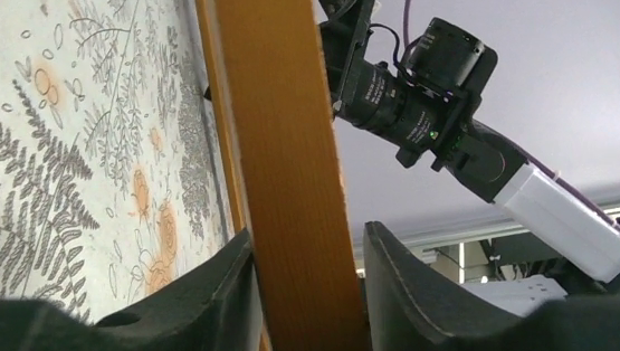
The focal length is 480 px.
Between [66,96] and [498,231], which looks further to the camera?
[498,231]

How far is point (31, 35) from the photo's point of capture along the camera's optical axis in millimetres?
151

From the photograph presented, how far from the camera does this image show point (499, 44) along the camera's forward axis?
0.667 metres

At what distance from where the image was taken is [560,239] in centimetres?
49.6

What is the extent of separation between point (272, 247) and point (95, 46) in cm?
14.4

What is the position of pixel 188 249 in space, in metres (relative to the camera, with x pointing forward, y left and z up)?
(0.293, 0.073, -0.045)

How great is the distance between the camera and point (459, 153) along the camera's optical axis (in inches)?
17.25

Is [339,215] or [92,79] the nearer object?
[339,215]

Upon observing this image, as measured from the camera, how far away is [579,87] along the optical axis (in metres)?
0.733

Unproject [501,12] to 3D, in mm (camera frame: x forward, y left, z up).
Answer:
(638, -260, 221)

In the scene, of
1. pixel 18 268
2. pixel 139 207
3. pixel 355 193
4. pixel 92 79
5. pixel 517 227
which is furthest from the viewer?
pixel 517 227

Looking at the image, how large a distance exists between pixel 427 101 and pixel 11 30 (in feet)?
1.178

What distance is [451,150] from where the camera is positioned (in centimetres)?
43.8

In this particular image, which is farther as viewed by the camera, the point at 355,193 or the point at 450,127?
the point at 355,193

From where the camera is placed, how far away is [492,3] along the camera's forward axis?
62.8cm

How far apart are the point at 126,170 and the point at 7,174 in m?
0.085

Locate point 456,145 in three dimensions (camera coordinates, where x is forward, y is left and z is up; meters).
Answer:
(0.435, -0.134, 0.027)

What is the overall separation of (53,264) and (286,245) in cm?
8.4

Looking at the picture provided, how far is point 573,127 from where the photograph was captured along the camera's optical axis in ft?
2.583

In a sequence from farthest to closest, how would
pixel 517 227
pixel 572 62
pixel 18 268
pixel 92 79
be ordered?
1. pixel 517 227
2. pixel 572 62
3. pixel 92 79
4. pixel 18 268

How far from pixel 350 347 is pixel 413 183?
2.519 ft

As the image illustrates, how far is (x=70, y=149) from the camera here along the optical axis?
6.52 inches
